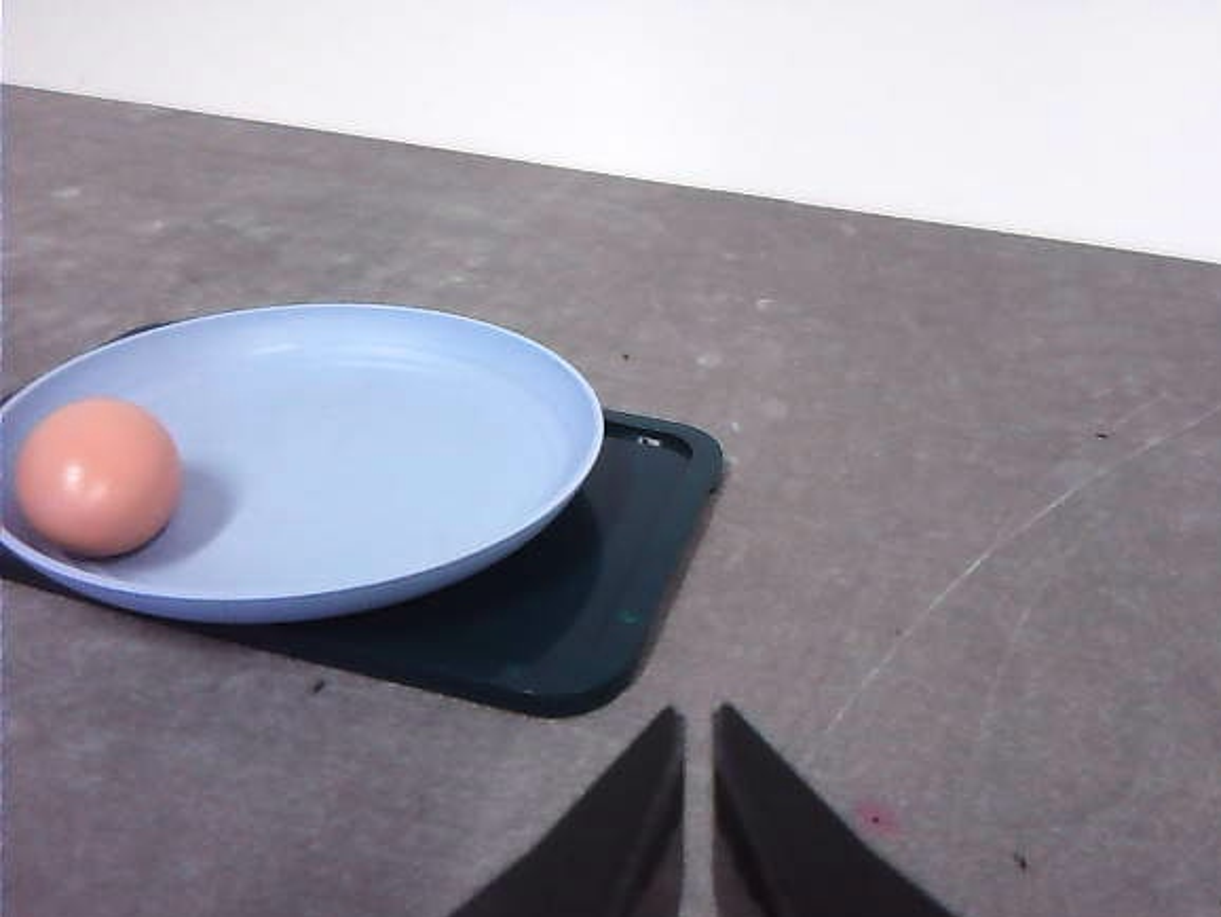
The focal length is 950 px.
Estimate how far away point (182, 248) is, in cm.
52.2
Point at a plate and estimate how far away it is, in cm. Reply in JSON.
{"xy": [372, 453], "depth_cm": 35.7}
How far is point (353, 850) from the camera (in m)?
0.23
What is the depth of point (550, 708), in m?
0.27
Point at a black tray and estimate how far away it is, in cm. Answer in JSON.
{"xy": [546, 632], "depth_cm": 29.1}
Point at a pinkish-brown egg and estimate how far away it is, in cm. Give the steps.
Pixel: (96, 474)
Endpoints: (42, 420), (155, 534)
Size in the image = √((155 - 42)² + (534 - 420)²) = 161 px
True size ≈ 4.7 cm
Depth = focal length · true size / size in the image = 950 · 4.7 / 161 = 27.7 cm
